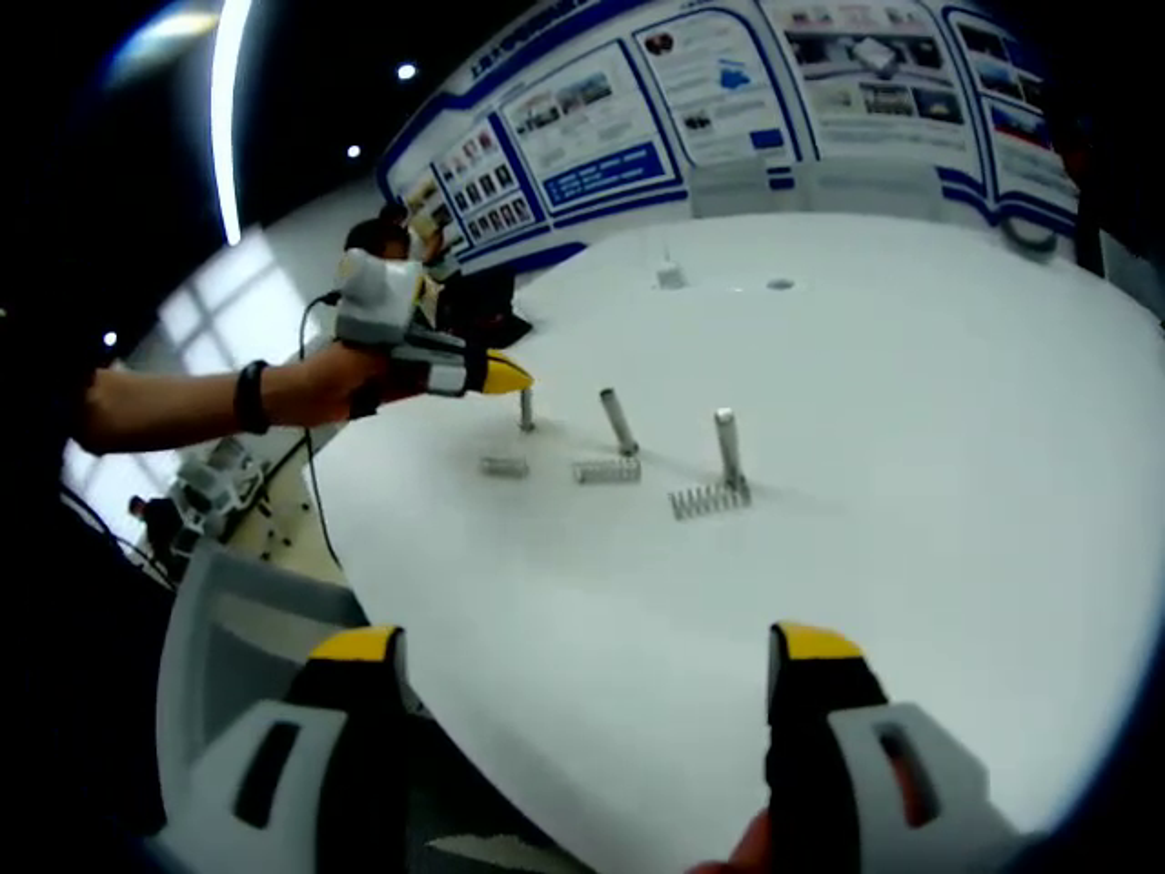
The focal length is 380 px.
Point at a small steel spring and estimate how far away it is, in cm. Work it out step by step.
Location: (625, 468)
Edge pixels: (574, 474), (639, 469)
Size in the image = √((639 - 574)² + (474 - 469)²) = 65 px
Physical size ≈ 5.2 cm
Depth = focal length × physical size / size in the image = 380 × 5.2 / 65 = 30.4 cm
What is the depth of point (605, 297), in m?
0.62
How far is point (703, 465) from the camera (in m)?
0.27
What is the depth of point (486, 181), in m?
2.56
